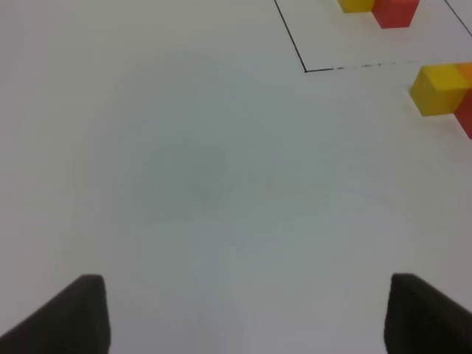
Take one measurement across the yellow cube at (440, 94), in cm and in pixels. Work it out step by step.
Real size ~ 5.5 cm
Endpoints: (440, 64), (440, 114)
Apparent size = 114 - 64 = 50 px
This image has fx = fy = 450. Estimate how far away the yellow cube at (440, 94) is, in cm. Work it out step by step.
Depth = focal length * real size / apparent size = 450 * 5.5 / 50 = 49.5 cm
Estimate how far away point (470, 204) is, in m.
0.434
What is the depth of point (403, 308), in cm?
11.3
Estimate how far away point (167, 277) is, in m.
0.378
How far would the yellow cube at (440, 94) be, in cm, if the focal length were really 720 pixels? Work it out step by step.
Depth = focal length * real size / apparent size = 720 * 5.5 / 50 = 79.2 cm
